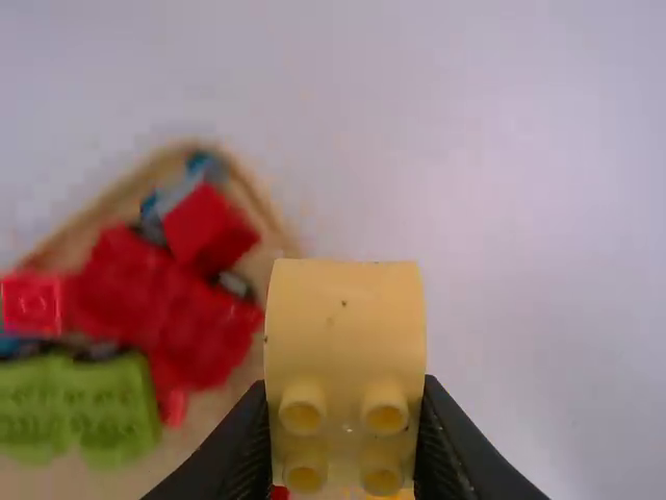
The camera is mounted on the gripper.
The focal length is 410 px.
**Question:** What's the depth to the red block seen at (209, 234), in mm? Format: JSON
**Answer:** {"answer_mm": 192}

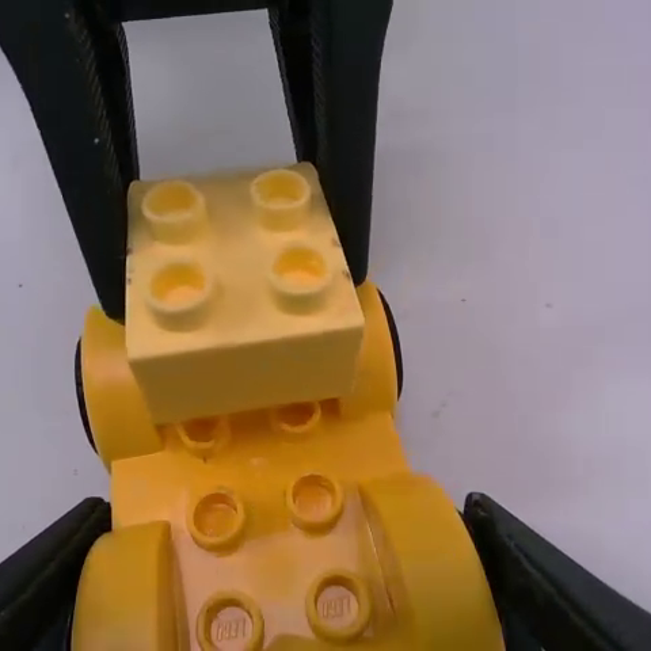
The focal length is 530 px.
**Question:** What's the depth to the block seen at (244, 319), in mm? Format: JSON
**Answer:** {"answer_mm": 71}

